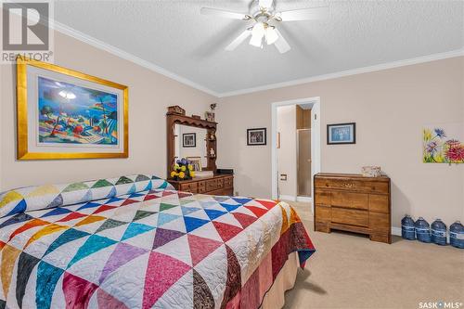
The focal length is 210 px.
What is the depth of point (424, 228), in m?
2.779
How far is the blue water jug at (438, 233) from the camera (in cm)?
269.9
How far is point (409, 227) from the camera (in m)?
2.871
